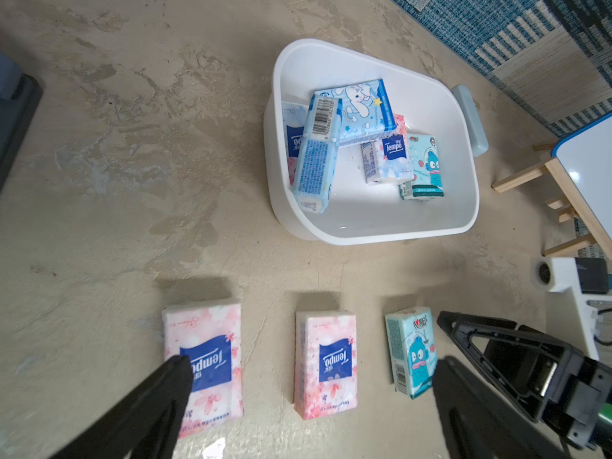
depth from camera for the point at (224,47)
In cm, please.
approximately 24.2 cm
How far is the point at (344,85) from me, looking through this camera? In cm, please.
approximately 26.8 cm
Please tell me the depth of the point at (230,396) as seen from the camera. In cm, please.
approximately 17.9 cm
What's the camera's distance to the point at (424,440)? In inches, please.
approximately 11.2 in
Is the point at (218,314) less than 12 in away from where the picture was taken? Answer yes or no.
yes
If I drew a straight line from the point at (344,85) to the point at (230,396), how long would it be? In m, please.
approximately 0.279 m
